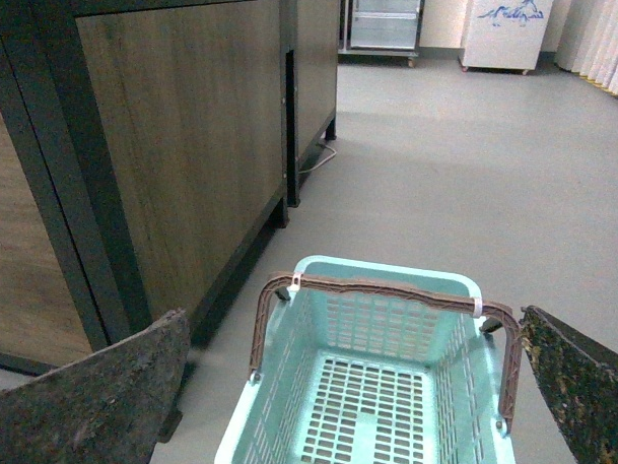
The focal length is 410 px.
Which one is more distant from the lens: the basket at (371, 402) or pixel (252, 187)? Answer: Pixel (252, 187).
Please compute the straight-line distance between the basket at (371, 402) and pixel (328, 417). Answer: 3.1 in.
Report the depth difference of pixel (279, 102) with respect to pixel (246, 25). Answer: 10.0 in.
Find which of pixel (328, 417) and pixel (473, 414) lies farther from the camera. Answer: Pixel (328, 417).
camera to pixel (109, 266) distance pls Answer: 18.2 in.
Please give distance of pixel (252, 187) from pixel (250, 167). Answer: 2.0 in.
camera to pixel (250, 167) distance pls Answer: 33.8 in.
